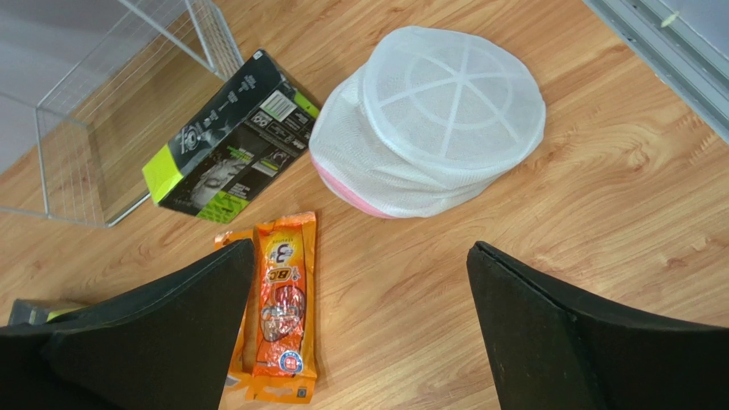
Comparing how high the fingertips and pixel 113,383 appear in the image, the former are higher.
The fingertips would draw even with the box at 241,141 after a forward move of 0.192 m.
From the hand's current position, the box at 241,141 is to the left.
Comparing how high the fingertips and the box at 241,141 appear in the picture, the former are lower.
